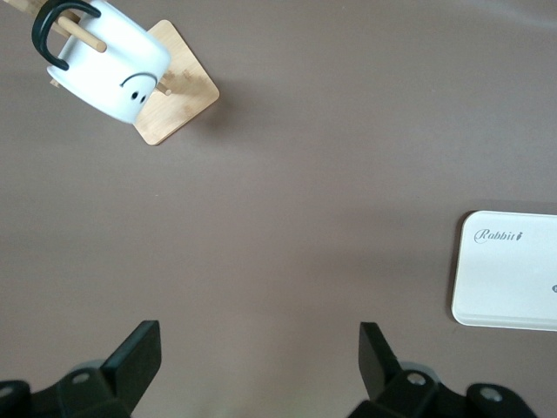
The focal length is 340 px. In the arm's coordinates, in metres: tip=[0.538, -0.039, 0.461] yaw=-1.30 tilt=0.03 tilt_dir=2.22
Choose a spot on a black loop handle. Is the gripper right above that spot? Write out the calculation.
Black loop handle: pixel (47, 21)
Where the gripper would land: (282, 221)
Offset right in the picture ≈ -0.189 m
Offset up in the picture ≈ 0.215 m
Picture right, in the arm's axes = (cos(yaw), sin(yaw)) = (cos(-1.30), sin(-1.30)) = (0.267, -0.964)
Picture up, in the arm's axes = (-sin(yaw), cos(yaw)) = (0.964, 0.267)
Move = offset right × picture right + offset up × picture up = -0.189 × (0.267, -0.964) + 0.215 × (0.964, 0.267) = (0.157, 0.240) m
Goal = tip + move = (0.538, -0.039) + (0.157, 0.240) = (0.695, 0.201) m
Length of the move = √(0.157² + 0.240²) = 0.287 m
Lined up (within 0.02 m)? 0.287 ≥ 0.02, so no
